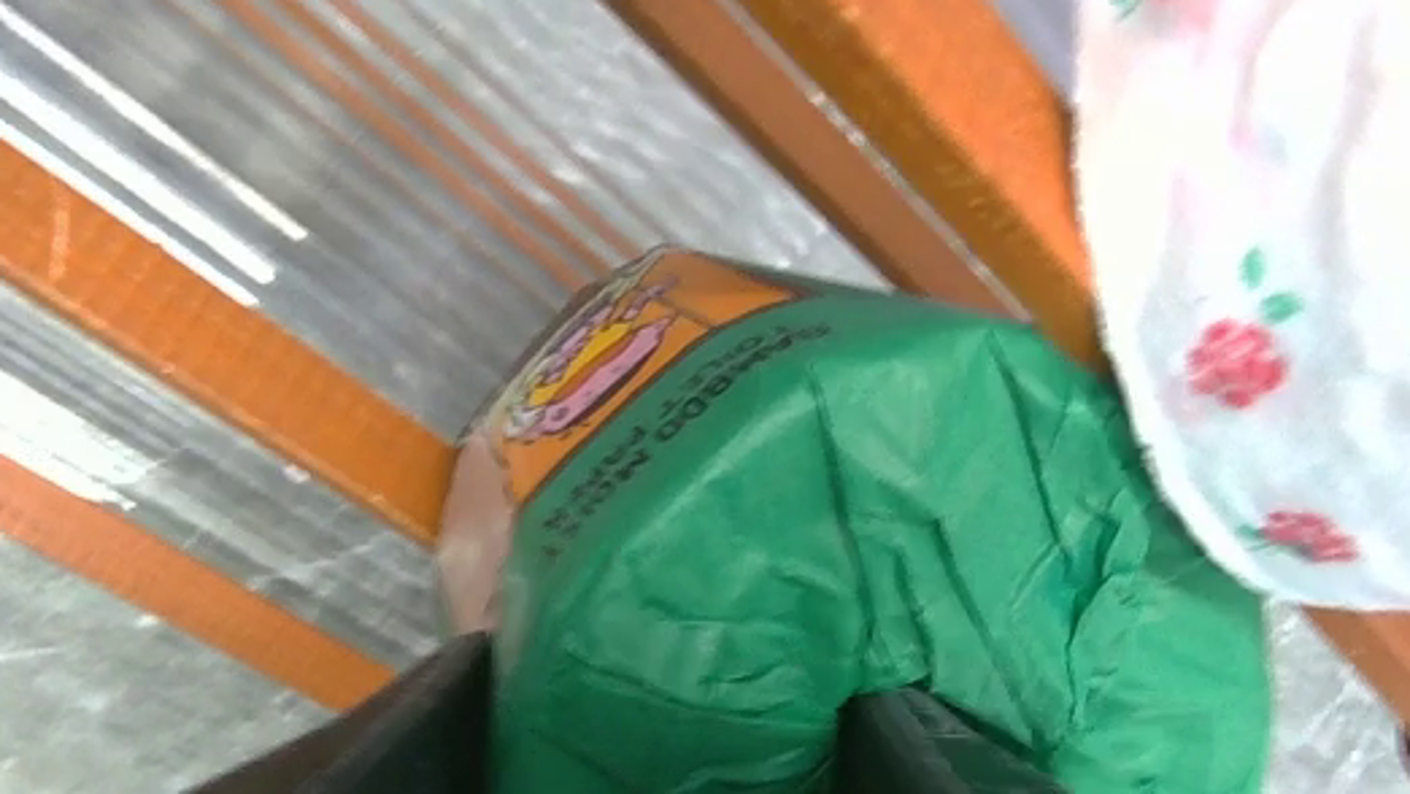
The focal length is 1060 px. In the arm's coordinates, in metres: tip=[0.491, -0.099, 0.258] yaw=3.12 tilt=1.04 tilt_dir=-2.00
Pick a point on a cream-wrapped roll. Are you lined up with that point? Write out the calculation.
Cream-wrapped roll: at (1322, 95)
Spot straight below the gripper: (302, 612)
Offset right in the image ≈ 0.014 m
Offset up in the image ≈ 0.054 m
Image right, in the arm's axes = (cos(yaw), sin(yaw)) = (cos(3.12), sin(3.12)) = (-1.000, 0.022)
Image up, in the arm's axes = (-sin(yaw), cos(yaw)) = (-0.022, -1.000)
Move = offset right · image right + offset up · image up = 0.014 · (-1.000, 0.022) + 0.054 · (-0.022, -1.000) = (-0.015, -0.054) m
New position = tip + move = (0.491, -0.099) + (-0.015, -0.054) = (0.476, -0.153) m
Distance to move = √((-0.015)² + (-0.054)²) = 0.056 m
Lined up (within 0.02 m)? 0.056 ≥ 0.02, so no
